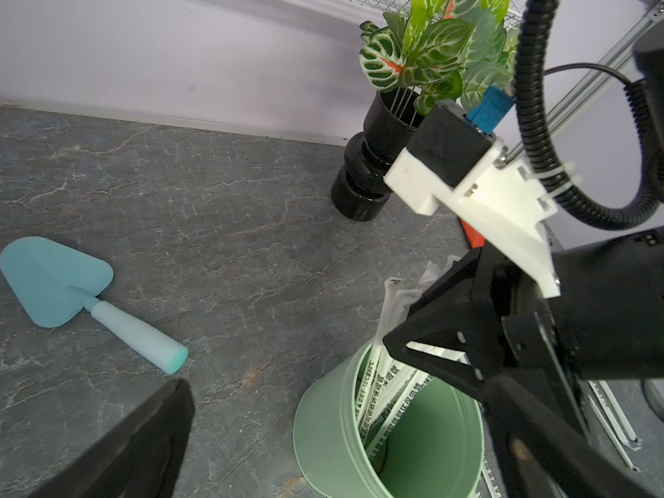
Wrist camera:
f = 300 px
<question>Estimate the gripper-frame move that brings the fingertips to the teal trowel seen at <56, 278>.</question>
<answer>left by 28.1 centimeters, down by 9.9 centimeters and forward by 19.0 centimeters</answer>
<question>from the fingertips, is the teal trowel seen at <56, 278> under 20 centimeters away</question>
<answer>no</answer>
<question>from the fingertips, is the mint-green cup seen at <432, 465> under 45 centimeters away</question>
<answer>yes</answer>
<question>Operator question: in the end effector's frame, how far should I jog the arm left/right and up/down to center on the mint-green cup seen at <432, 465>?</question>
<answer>right by 7.8 centimeters and down by 17.7 centimeters</answer>
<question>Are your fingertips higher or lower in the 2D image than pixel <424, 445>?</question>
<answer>higher</answer>
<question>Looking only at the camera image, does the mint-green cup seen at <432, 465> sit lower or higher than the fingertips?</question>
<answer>lower</answer>
